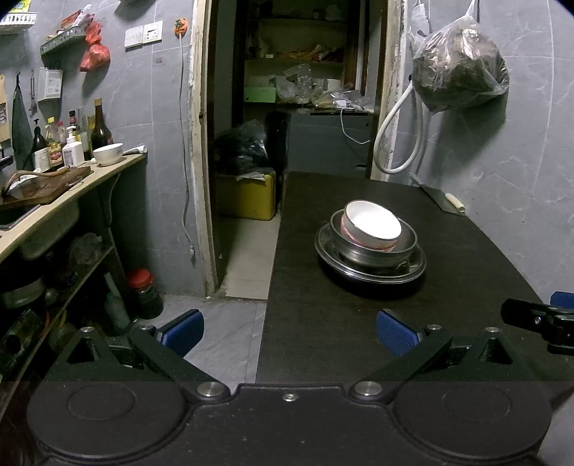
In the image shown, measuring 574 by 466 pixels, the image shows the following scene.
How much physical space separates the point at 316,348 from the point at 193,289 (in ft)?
3.823

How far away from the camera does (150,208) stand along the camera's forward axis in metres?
1.043

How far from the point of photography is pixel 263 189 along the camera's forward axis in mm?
1859

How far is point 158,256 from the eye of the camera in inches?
46.24

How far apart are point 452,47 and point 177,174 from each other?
1015mm

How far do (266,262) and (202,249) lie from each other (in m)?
0.490

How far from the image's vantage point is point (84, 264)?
84.8cm

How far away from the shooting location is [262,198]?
1898mm

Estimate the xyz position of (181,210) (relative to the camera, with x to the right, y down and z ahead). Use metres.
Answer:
(-0.463, -0.153, 1.055)

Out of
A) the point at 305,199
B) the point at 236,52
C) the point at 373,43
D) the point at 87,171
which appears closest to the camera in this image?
the point at 305,199

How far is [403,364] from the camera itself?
6.7 cm

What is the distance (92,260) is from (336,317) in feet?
3.432

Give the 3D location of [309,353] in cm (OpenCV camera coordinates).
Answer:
(1.7, 10.5, 24.6)

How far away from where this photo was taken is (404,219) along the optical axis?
523 mm

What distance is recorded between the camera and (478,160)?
1.722 ft

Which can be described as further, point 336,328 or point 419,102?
point 419,102

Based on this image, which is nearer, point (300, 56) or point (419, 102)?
point (419, 102)
